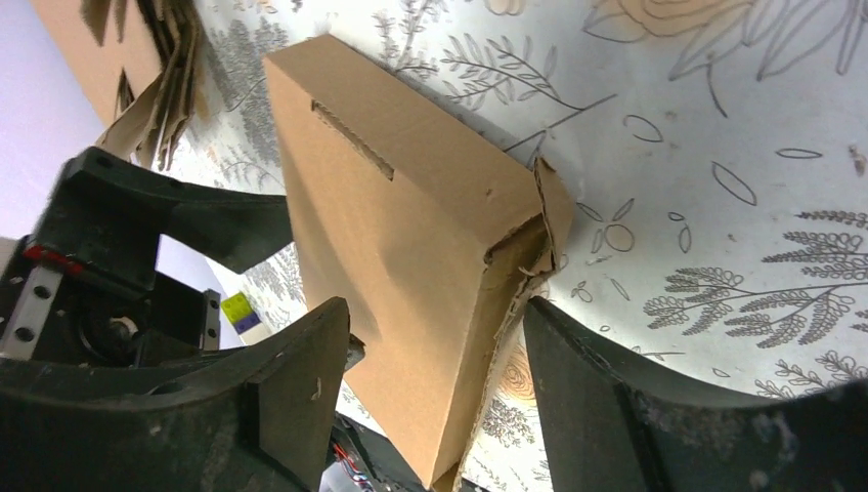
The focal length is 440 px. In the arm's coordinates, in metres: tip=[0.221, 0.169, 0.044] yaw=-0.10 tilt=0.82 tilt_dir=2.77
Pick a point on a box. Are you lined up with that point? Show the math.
Box: at (432, 226)
Going straight down, the gripper lands at: (435, 305)
Gap right in the image ≈ -0.001 m
Gap up in the image ≈ 0.032 m
Image right, in the arm's axes = (cos(yaw), sin(yaw)) = (cos(-0.10), sin(-0.10)) = (0.995, -0.100)
Image up, in the arm's axes = (-sin(yaw), cos(yaw)) = (0.100, 0.995)
Move = gap right × image right + gap up × image up = -0.001 × (0.995, -0.100) + 0.032 × (0.100, 0.995) = (0.002, 0.032) m
Goal = tip + move = (0.221, 0.169) + (0.002, 0.032) = (0.223, 0.201) m
Distance to move = √(0.002² + 0.032²) = 0.032 m
Lined up (within 0.02 m)? 0.032 ≥ 0.02, so no
